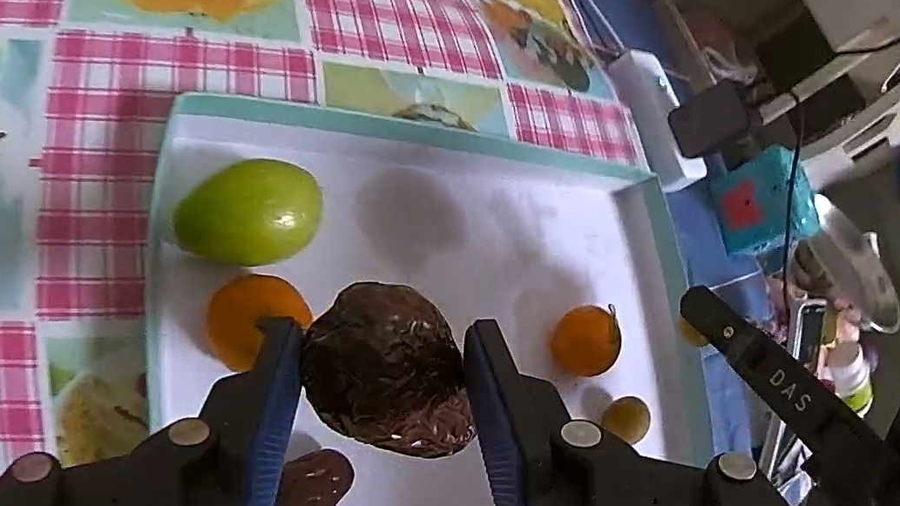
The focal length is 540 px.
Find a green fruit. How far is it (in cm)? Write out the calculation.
Pixel: (254, 212)
Endpoints: (174, 212), (321, 212)
Apparent size = 321 - 174 = 147 px
Real size ≈ 5.1 cm
Distance = focal length × real size / apparent size = 540 × 5.1 / 147 = 18.7 cm
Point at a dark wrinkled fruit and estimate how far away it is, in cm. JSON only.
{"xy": [380, 361], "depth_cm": 10.1}
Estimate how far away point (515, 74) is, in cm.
31.6
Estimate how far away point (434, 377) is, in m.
0.108
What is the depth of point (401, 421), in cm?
10.5
